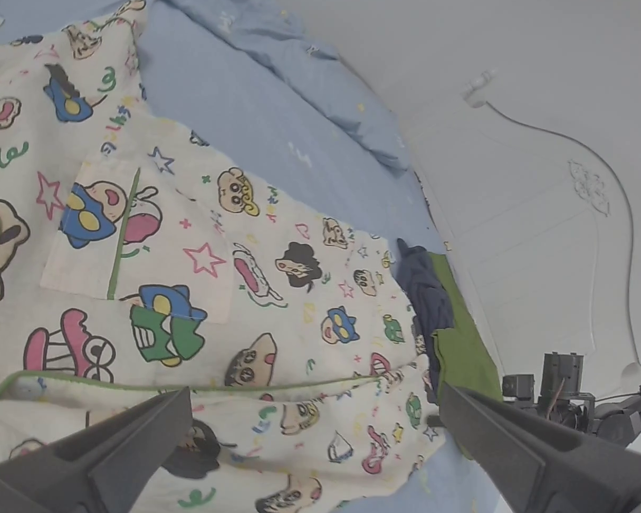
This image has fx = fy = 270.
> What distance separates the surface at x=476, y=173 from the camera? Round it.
It's about 95 centimetres away.
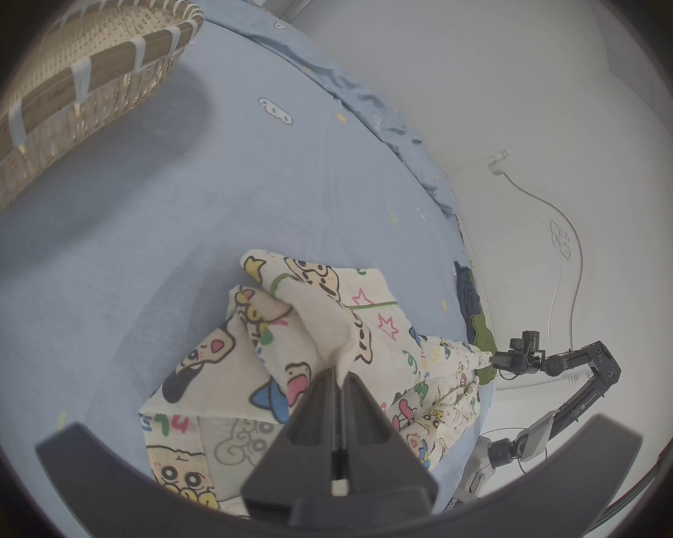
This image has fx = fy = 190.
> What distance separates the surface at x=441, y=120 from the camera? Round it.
It's about 122 centimetres away.
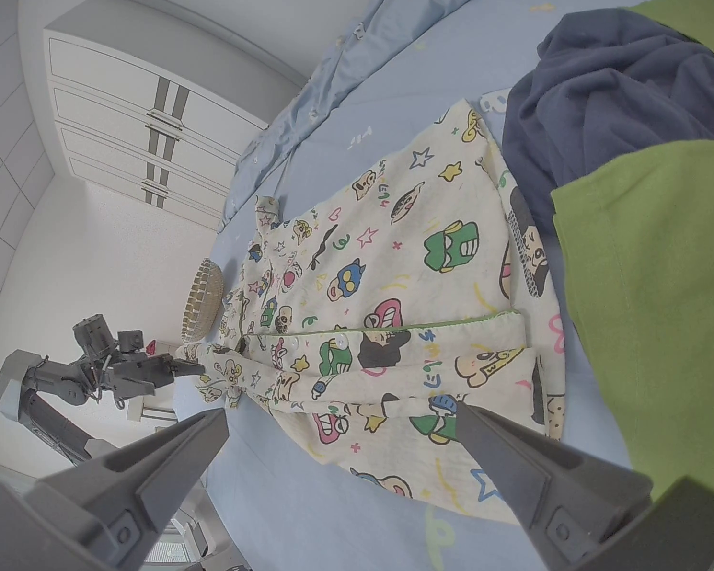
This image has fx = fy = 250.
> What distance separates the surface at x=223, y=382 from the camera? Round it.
It's about 34 centimetres away.
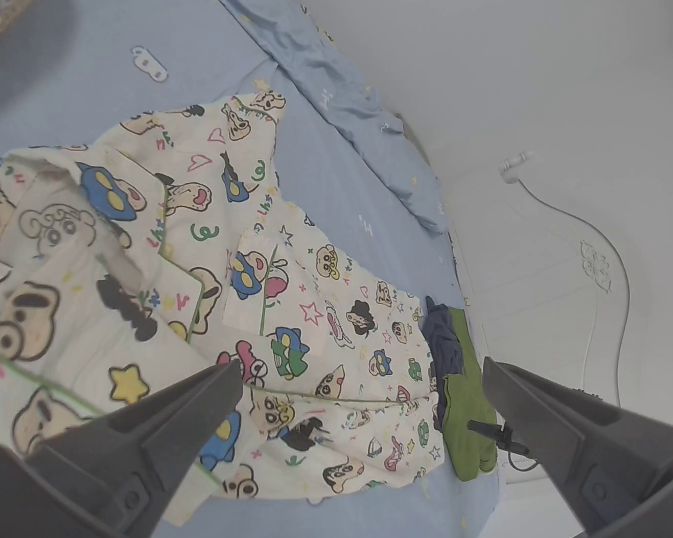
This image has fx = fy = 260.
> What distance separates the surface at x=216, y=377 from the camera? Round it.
It's about 8 centimetres away.
